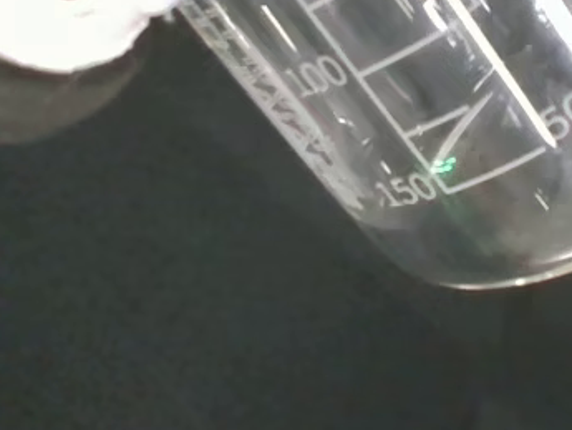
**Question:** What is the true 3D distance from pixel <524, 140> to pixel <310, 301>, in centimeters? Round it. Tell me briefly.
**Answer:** Around 14 cm.

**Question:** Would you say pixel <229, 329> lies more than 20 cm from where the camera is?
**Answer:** yes

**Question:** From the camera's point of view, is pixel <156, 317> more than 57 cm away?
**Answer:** no

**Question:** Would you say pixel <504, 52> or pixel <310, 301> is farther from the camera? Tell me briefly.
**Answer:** It's pixel <310, 301>.

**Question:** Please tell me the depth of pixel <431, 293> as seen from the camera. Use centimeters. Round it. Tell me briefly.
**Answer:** Its depth is about 32 cm.

